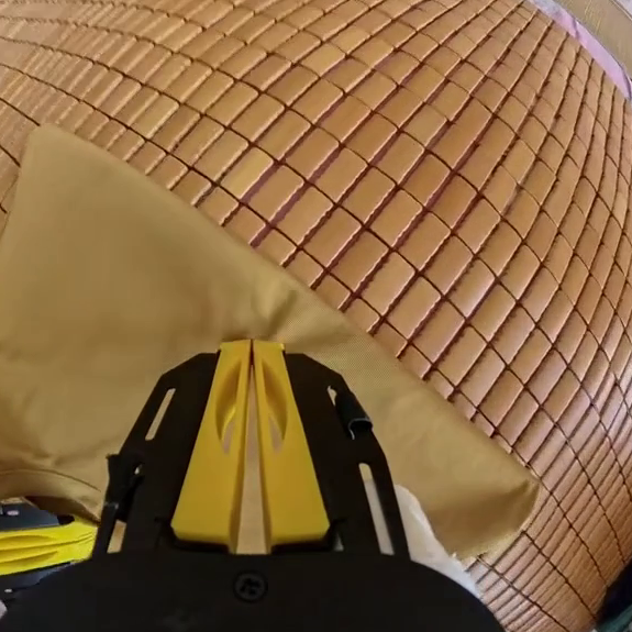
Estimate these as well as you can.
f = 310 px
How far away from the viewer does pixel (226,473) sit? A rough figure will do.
6 centimetres
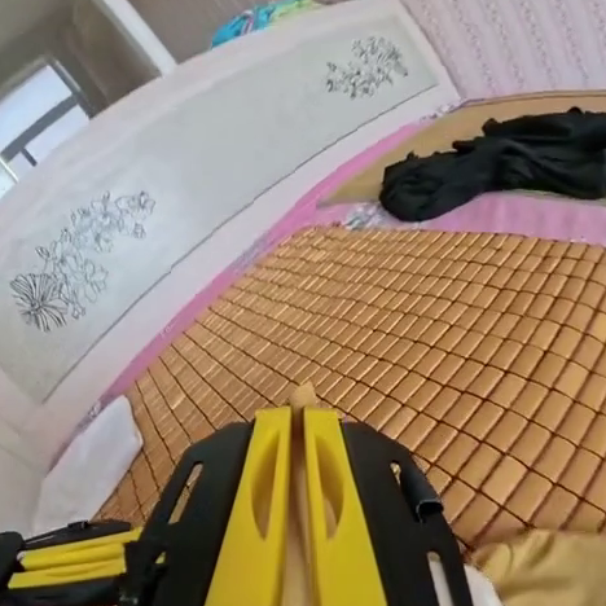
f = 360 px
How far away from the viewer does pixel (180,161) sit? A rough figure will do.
91 centimetres
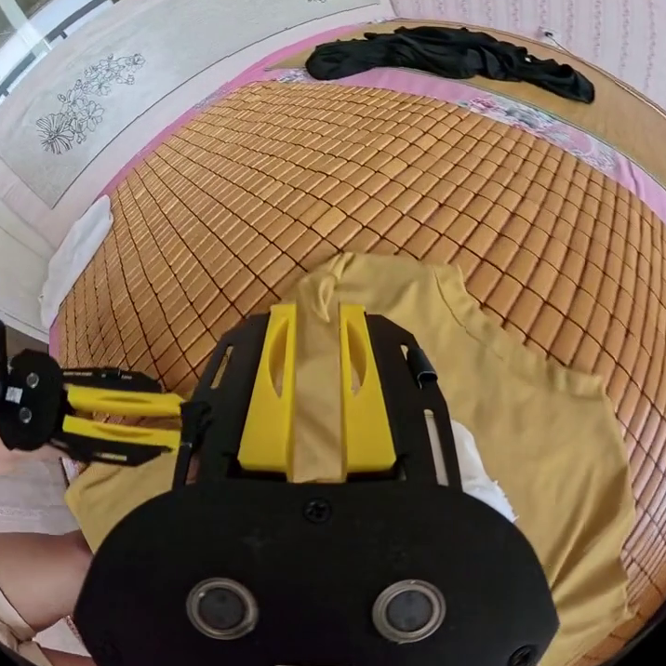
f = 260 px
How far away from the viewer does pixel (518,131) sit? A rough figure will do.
27 centimetres
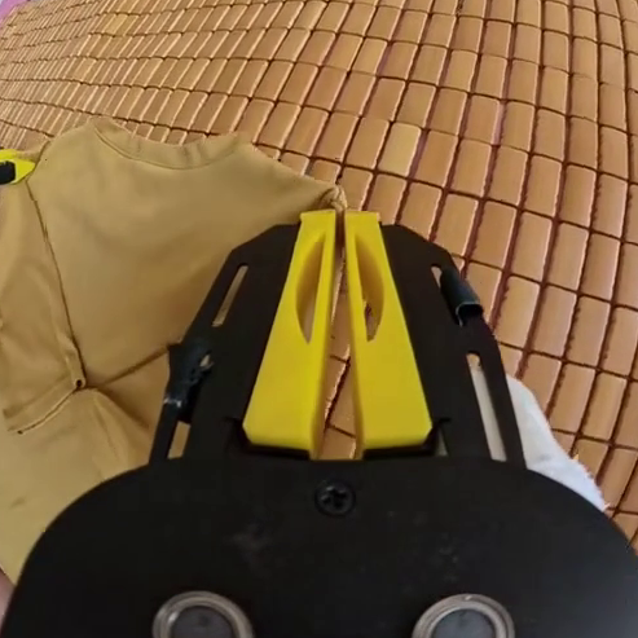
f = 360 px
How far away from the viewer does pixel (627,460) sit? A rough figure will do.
17 centimetres
